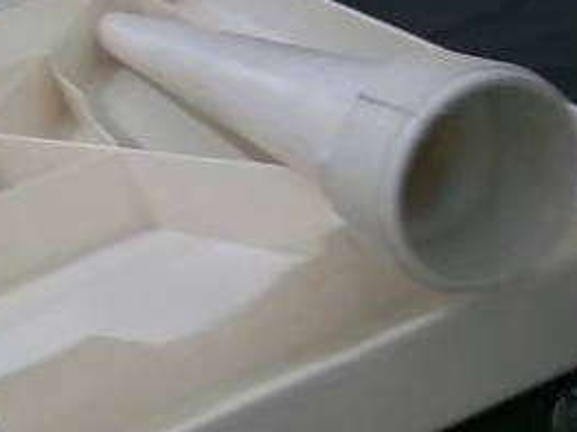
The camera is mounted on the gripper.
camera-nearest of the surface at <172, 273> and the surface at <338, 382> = The surface at <338, 382>.
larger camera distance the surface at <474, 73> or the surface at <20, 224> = The surface at <20, 224>.
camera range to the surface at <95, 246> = 31 centimetres.
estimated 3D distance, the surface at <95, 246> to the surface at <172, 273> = 4 centimetres.
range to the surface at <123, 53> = 42 centimetres.
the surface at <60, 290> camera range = 30 centimetres.
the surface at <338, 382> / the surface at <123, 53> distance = 27 centimetres.
